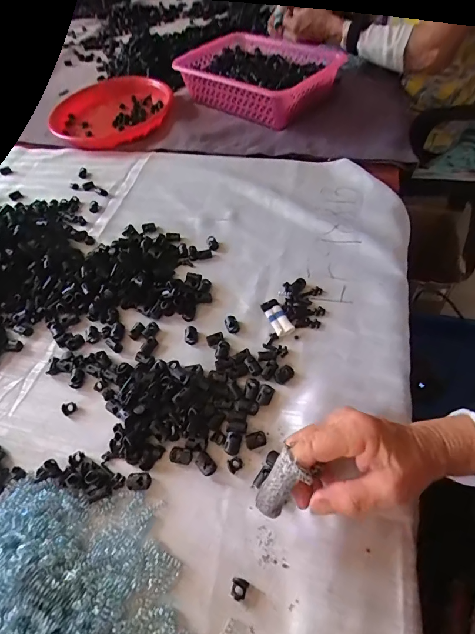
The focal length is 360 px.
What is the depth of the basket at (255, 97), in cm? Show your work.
Endpoints: (172, 62), (331, 88)
Physical size: about 28.4 cm
Size in the image = sqrt((331 - 172)^2 + (88 - 62)^2) = 161 px
Distance = focal length * physical size / size in the image = 360 * 28.4 / 161 = 63.5 cm
